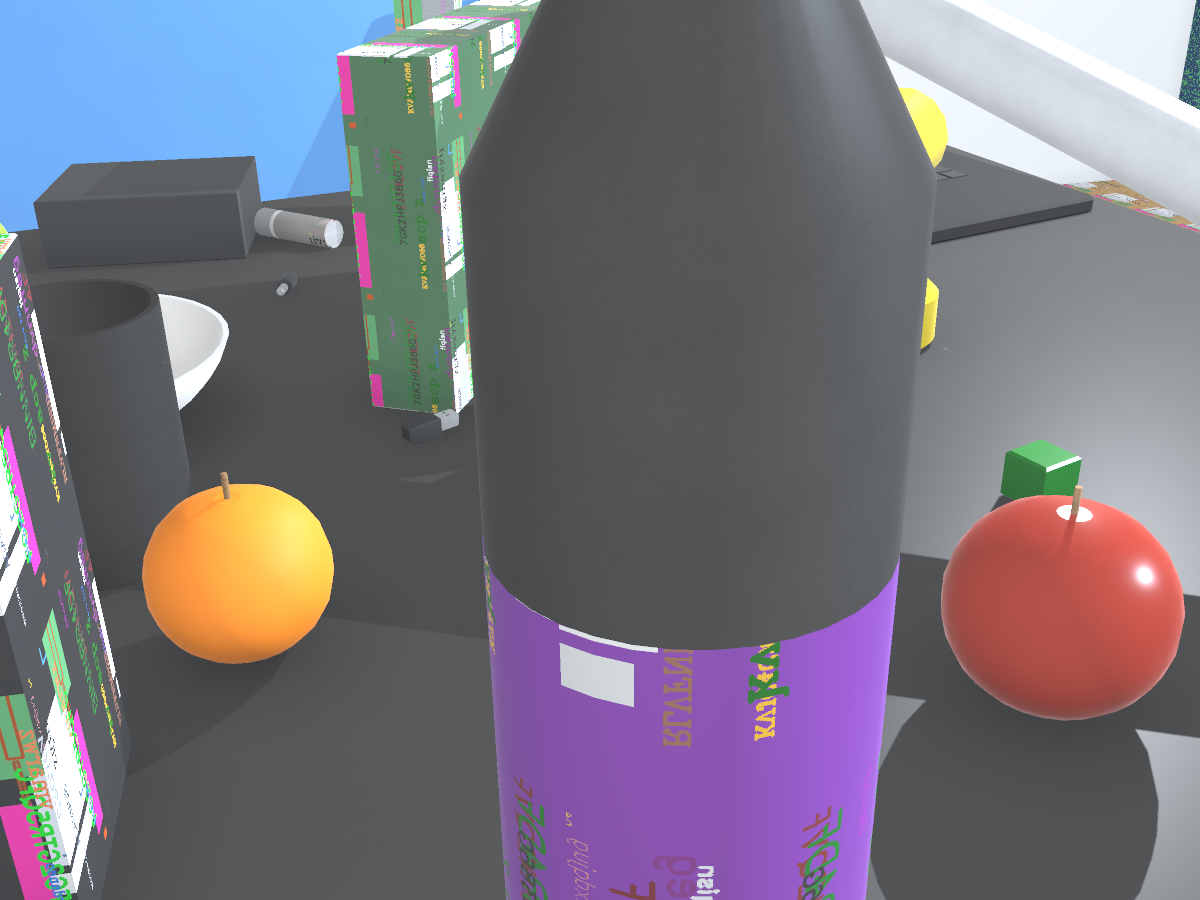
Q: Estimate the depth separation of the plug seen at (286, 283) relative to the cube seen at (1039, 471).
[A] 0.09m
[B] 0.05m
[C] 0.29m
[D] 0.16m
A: [C]
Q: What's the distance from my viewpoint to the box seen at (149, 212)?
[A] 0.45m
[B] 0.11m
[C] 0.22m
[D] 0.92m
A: [D]
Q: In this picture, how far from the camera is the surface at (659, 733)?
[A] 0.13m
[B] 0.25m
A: [B]
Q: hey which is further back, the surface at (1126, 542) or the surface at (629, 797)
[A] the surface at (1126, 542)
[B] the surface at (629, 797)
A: [A]
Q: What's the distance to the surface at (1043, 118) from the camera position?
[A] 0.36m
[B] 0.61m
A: [B]
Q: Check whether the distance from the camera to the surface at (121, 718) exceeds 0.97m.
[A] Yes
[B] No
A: [B]
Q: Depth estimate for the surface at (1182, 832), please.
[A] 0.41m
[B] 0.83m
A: [A]
